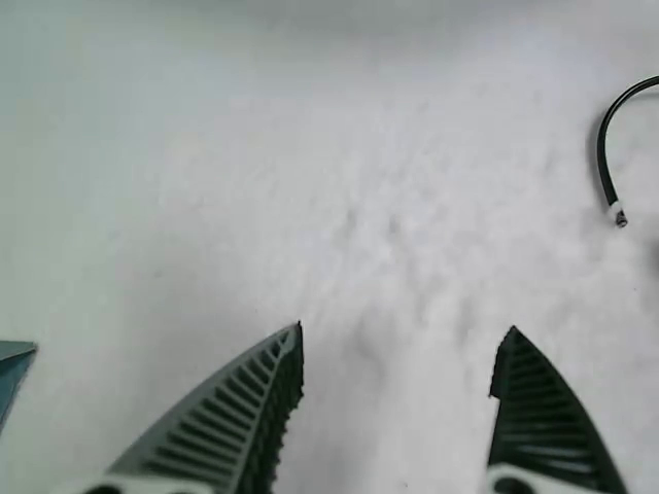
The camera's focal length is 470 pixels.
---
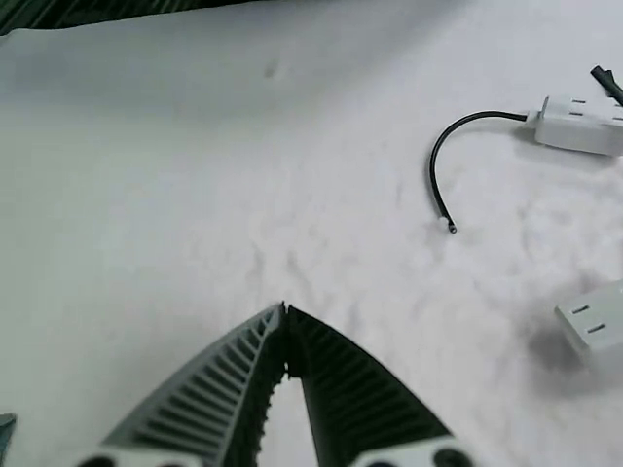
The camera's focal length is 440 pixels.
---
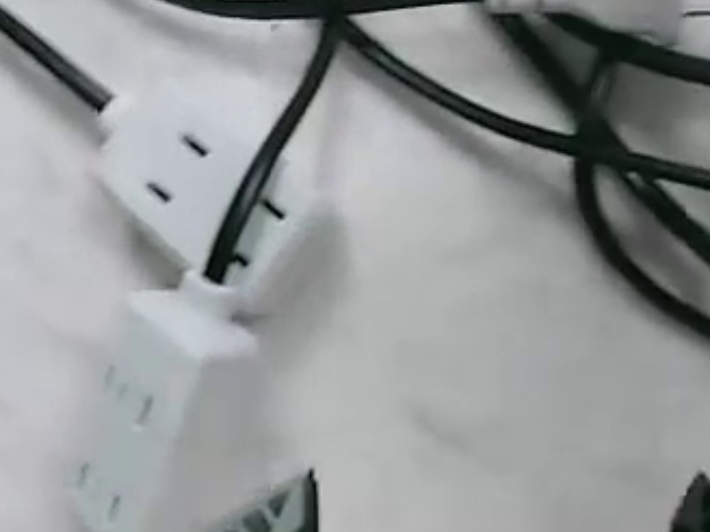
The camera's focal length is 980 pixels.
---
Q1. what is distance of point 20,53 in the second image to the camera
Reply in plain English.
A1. Point 20,53 in the second image appears at a camera distance of 370mm.

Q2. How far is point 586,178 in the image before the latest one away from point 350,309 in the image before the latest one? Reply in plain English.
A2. Point 586,178 in the image before the latest one and point 350,309 in the image before the latest one sit about 133mm from each other.

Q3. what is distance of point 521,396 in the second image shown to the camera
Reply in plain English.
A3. The distance from the camera to point 521,396 in the second image shown is 178mm.

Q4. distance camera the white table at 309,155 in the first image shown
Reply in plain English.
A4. The depth of the white table at 309,155 in the first image shown is 203mm.

